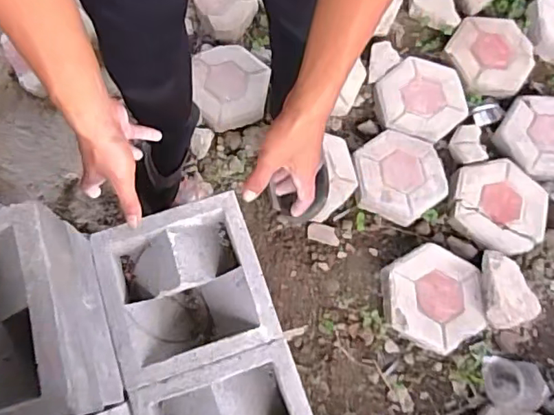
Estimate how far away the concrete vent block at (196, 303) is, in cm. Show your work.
Edges: (106, 315), (259, 264)
Actual size ~ 21.1 cm
Size in pixels = sqrt((259 - 106)**2 + (315 - 264)**2) = 161 px
Focal length ~ 530 px
Distance from the camera = focal length * actual size / size in pixels = 530 * 21.1 / 161 = 69.5 cm
